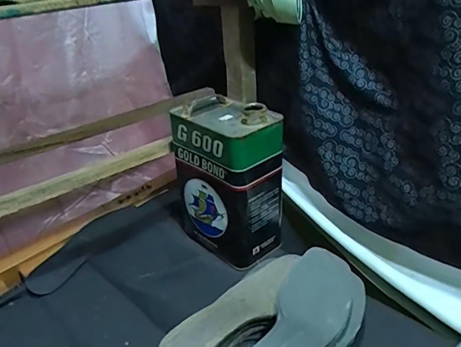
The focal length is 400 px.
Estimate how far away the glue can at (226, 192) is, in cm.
66.0
